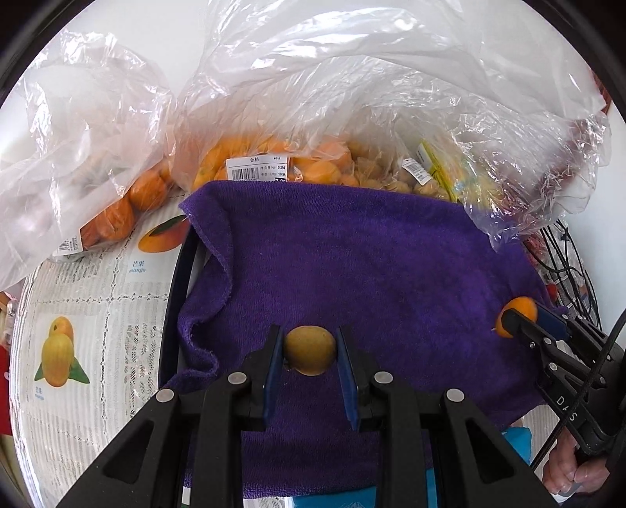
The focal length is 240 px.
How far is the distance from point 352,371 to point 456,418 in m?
0.04

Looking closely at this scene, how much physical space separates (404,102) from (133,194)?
0.793 feet

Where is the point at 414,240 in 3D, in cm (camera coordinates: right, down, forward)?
(10.0, -3.0, 21.3)

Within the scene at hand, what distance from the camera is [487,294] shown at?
19.3 centimetres

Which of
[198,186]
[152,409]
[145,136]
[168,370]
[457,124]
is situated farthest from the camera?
[198,186]

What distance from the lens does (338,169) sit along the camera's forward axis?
195 mm

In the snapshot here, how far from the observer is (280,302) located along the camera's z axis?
0.540 ft

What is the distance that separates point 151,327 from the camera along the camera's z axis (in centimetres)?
14.2

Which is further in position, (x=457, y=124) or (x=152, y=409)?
(x=457, y=124)

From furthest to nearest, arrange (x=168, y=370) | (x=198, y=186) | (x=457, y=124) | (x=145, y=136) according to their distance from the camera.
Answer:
1. (x=198, y=186)
2. (x=457, y=124)
3. (x=168, y=370)
4. (x=145, y=136)

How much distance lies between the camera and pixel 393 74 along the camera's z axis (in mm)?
110

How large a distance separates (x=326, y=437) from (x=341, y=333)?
74mm

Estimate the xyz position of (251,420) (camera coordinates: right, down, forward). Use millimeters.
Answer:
(-18, 46, 62)

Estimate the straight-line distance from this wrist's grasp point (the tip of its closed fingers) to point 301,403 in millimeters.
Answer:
46

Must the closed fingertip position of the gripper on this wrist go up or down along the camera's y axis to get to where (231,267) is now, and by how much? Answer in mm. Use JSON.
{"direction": "up", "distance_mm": 37}

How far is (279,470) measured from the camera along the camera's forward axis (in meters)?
0.10

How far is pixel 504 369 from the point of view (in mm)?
151

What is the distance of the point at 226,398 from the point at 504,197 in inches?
8.60

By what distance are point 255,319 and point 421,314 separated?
12.6cm

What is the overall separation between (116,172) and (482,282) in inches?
11.74

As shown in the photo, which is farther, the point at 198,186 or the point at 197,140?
the point at 198,186

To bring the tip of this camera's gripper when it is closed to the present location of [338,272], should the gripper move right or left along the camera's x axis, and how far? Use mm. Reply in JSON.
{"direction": "right", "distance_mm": 23}

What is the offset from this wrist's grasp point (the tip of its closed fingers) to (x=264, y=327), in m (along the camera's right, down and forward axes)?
(-0.029, 0.003, 0.023)

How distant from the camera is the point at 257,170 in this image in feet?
0.61

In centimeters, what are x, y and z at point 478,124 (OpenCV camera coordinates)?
(12.7, -11.1, 12.1)

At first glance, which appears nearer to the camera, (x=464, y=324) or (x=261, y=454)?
(x=261, y=454)

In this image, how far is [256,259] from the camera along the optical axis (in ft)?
0.59
